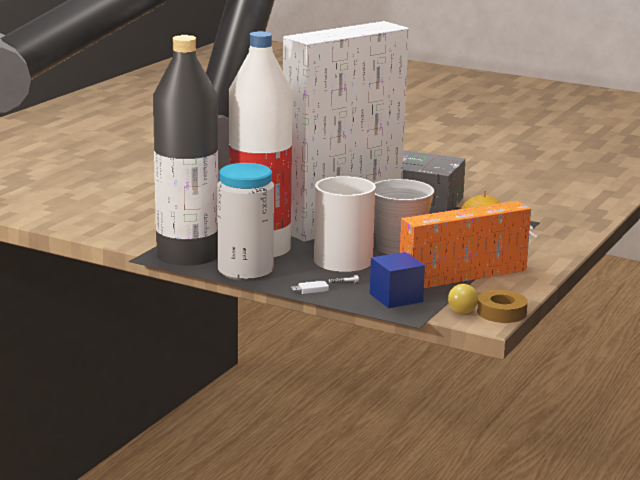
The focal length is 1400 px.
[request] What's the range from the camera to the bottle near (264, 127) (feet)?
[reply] 6.2 ft
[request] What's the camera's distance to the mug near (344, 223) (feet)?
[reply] 6.3 ft
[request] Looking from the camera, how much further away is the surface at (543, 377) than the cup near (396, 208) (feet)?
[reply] 5.4 ft
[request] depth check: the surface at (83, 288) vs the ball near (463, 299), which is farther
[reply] the surface at (83, 288)
